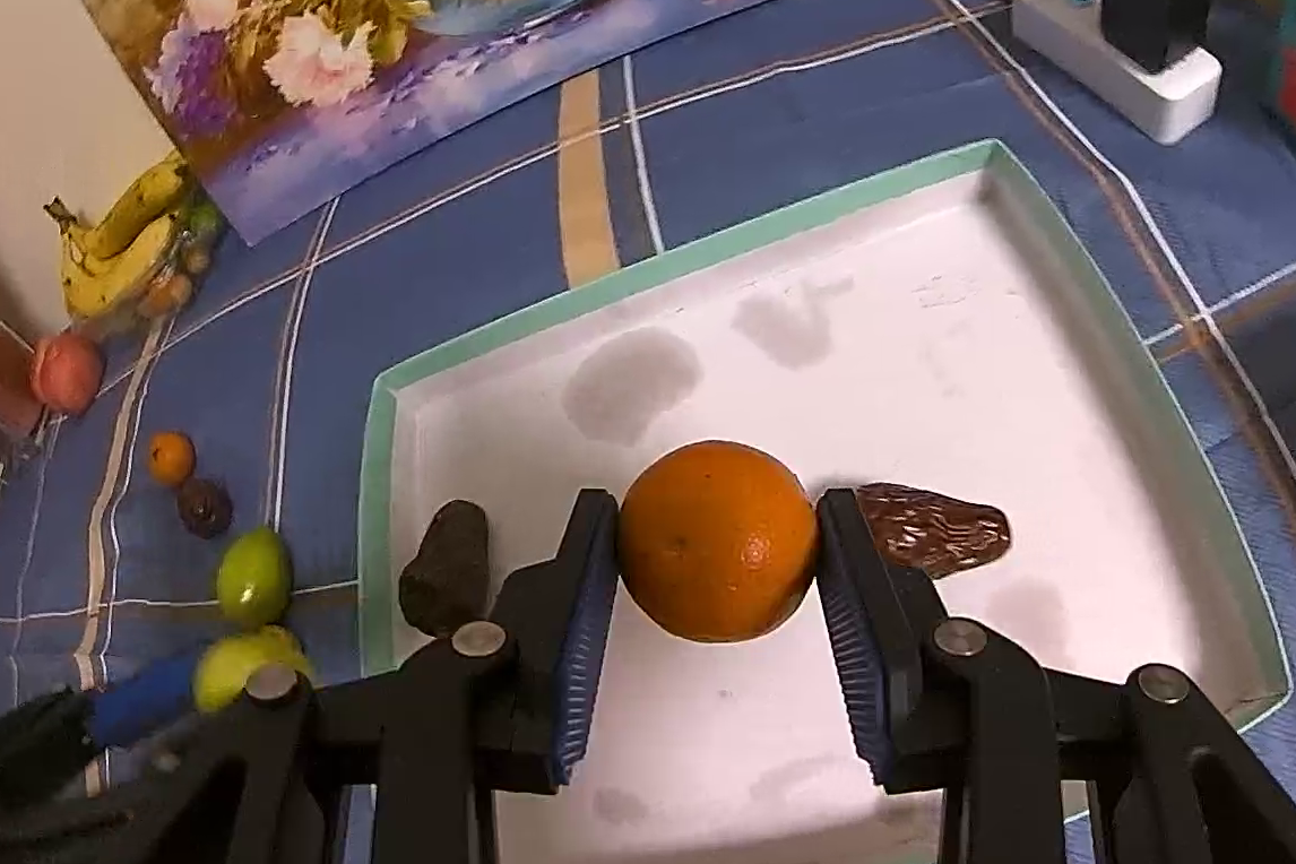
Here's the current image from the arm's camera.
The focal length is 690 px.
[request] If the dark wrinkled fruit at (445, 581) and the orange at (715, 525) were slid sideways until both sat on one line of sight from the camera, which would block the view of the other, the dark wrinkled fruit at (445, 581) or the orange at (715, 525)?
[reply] the orange
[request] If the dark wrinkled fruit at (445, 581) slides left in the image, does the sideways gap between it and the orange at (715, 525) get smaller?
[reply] no
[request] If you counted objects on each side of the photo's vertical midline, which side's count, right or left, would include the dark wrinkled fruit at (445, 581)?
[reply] left
